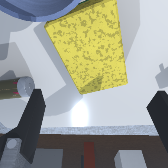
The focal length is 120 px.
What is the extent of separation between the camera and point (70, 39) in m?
0.131

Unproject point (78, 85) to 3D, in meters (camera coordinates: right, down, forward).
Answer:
(-0.008, 0.002, 0.178)

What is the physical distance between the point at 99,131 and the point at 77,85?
0.723 feet

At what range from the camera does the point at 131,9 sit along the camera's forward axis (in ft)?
0.473

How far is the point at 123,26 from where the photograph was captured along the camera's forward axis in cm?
15.7

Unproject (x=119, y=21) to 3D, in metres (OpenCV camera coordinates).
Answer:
(0.043, -0.076, 0.152)

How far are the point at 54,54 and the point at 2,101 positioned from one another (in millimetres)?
170

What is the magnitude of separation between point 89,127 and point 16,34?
0.269 meters

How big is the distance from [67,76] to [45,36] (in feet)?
0.241

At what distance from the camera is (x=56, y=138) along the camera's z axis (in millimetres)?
2185

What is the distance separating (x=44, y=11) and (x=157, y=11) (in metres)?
0.133

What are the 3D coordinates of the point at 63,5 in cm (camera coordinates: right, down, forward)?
(-1.3, -4.9, 7.7)

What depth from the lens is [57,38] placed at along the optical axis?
0.428 ft

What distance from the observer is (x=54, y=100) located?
25.6 centimetres

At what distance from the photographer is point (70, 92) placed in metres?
0.240

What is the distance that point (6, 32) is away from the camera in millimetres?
159

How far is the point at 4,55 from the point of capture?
18.3 centimetres

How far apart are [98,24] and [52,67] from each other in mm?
106
